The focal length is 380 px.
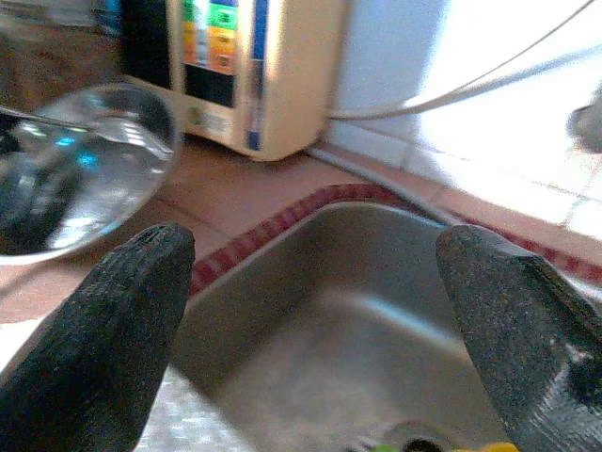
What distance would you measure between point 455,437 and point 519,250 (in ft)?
1.212

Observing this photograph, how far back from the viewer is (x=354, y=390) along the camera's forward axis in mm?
397

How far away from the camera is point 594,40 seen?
342mm

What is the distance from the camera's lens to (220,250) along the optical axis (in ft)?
0.998

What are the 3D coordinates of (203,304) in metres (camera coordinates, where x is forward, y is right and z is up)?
(0.281, -0.073, -0.063)

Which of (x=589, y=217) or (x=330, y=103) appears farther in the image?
(x=330, y=103)

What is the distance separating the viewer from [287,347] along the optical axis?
1.370 feet

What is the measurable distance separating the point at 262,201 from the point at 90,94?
6.76 inches

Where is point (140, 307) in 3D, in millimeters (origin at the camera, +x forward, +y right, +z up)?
(67, -29, -16)

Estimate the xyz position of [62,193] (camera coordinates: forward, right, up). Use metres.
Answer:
(0.268, -0.171, 0.019)

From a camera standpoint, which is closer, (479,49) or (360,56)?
(479,49)

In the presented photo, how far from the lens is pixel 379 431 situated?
0.362 metres

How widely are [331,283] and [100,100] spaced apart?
1.022 feet

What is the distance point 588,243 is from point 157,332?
455 millimetres

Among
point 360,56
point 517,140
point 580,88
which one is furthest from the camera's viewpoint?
point 360,56

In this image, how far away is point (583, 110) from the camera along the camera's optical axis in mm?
365

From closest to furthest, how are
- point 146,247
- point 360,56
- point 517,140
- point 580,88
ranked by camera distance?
1. point 146,247
2. point 580,88
3. point 517,140
4. point 360,56

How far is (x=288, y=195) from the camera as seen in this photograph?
393mm

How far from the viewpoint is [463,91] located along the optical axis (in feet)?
1.361

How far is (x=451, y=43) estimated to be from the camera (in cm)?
40.7

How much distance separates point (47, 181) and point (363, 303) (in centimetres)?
35.5

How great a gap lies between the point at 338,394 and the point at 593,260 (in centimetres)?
28.5

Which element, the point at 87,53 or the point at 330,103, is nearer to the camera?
the point at 87,53
